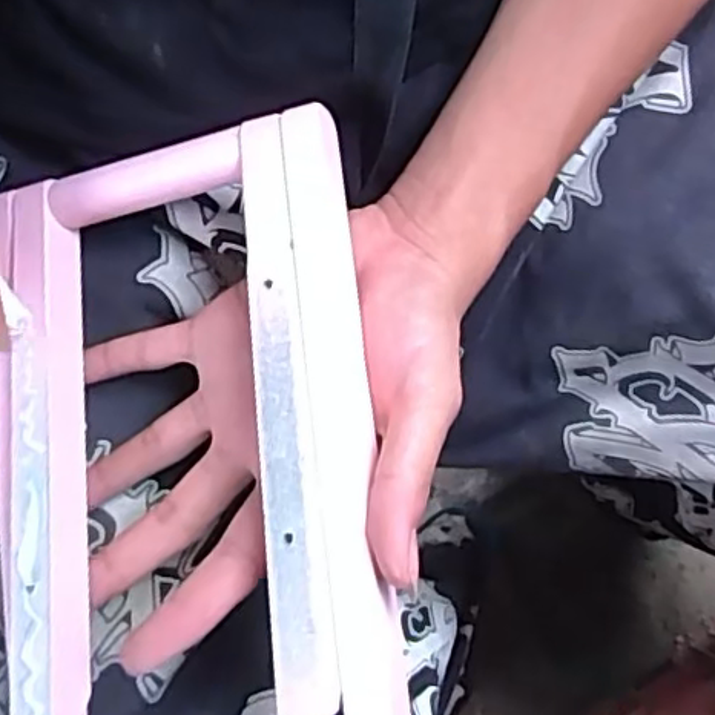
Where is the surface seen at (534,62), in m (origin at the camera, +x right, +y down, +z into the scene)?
(0.067, -0.112, 0.315)

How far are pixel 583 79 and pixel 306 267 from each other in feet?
0.423

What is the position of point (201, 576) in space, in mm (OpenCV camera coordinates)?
(-50, 71, 294)

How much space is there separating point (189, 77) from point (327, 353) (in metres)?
0.122

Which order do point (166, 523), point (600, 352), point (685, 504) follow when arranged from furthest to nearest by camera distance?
point (685, 504), point (600, 352), point (166, 523)

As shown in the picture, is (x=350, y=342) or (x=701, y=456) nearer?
(x=350, y=342)

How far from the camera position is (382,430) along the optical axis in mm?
296

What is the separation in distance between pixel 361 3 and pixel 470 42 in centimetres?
4.9

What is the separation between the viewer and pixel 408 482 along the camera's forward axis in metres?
0.273

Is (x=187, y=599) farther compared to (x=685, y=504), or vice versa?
(x=685, y=504)

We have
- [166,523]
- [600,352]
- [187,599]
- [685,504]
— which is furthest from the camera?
[685,504]

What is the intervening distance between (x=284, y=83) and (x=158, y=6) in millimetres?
53

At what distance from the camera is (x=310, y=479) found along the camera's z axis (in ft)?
0.922

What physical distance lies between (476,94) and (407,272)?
78 mm

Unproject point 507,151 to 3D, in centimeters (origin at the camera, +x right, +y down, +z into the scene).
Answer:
(5.7, -7.8, 31.7)

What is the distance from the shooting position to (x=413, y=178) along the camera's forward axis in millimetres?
333

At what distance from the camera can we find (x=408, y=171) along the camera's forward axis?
338mm

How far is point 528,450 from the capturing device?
41.8 cm

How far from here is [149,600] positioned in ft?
1.138

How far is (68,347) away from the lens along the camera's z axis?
0.334 m

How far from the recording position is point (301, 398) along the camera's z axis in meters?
0.287

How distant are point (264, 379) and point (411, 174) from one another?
105mm
